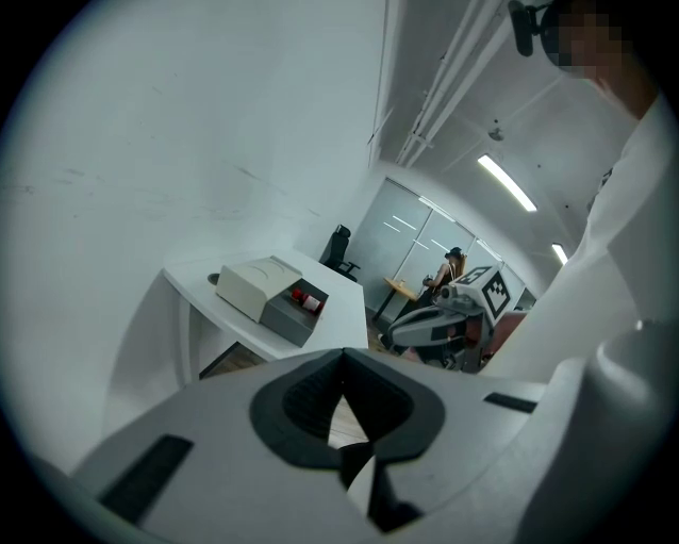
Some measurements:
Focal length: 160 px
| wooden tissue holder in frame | false |
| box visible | true |
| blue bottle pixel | can't see any blue bottle |
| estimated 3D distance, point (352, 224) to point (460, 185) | 2.08 metres |
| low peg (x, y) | not found |
